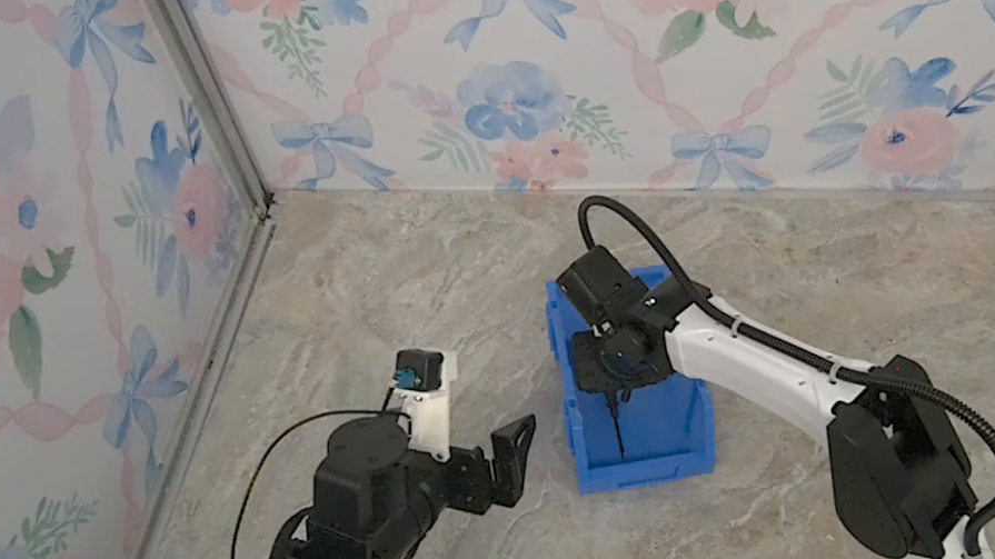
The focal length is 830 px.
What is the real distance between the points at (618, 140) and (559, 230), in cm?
15.5
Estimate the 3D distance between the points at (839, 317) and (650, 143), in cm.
35.8
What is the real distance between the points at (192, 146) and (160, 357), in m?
0.284
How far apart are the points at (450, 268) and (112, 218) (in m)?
0.404
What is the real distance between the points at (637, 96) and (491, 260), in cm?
30.2
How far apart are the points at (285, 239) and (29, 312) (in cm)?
43.1
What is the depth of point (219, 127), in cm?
112.5
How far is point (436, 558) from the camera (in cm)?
89.2
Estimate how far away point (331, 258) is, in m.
1.155
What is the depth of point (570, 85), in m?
1.123
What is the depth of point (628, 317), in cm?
74.4
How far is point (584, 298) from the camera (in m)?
0.814
